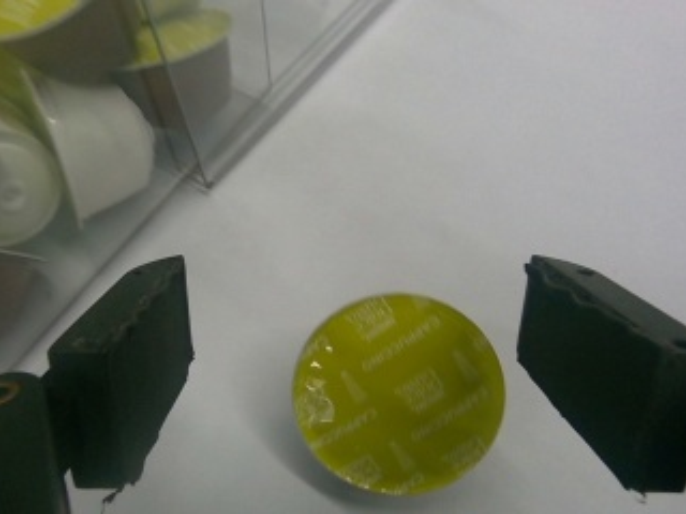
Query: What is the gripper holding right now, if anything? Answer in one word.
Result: Nothing
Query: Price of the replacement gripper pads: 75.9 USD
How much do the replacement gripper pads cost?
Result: 75.9 USD
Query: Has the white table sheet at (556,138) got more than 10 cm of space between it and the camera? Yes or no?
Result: yes
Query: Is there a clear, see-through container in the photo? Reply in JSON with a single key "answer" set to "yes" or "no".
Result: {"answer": "yes"}
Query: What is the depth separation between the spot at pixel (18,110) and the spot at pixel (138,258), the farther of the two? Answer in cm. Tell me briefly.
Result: I'd say 3.1 cm.
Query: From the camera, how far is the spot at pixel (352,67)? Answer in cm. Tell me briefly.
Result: I'd say 22.2 cm.
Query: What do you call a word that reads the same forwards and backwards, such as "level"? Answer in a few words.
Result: A palindrome
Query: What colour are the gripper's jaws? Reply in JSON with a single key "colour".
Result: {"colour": "black"}
